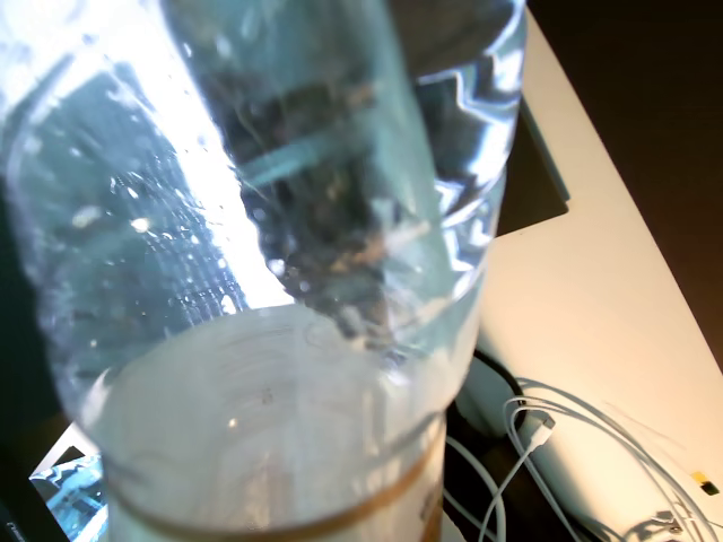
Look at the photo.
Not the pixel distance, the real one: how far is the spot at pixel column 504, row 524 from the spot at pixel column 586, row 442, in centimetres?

8.9

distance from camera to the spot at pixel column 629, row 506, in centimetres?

26.4

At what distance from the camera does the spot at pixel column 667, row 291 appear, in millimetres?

186

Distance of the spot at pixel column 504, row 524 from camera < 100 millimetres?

nope

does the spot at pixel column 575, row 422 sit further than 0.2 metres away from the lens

yep

